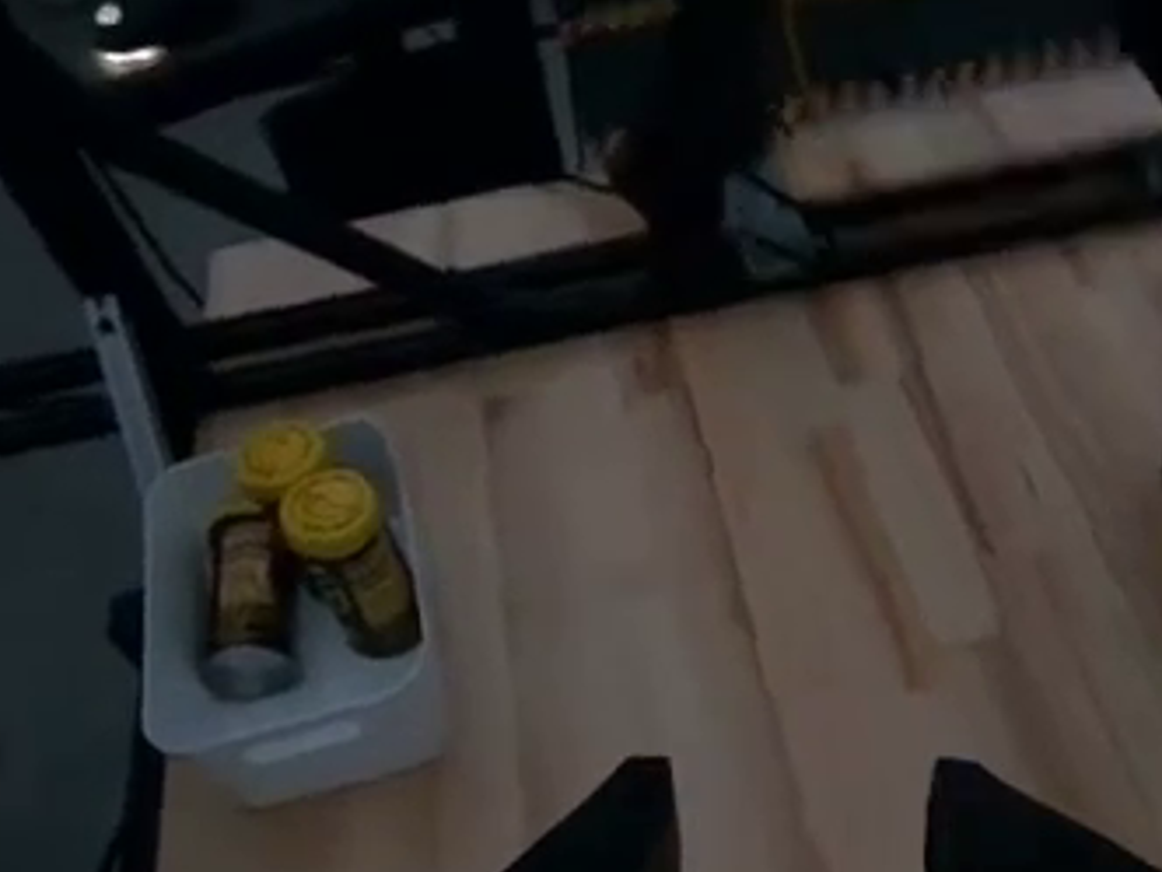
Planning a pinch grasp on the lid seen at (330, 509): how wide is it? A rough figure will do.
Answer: Close to 5 cm.
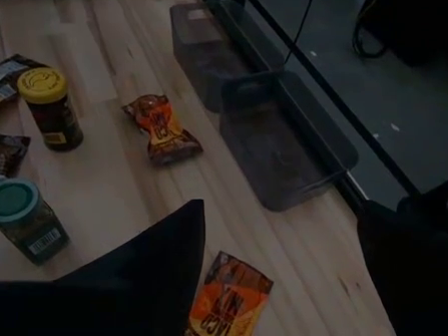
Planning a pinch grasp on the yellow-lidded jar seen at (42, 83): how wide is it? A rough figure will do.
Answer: Close to 4 cm.
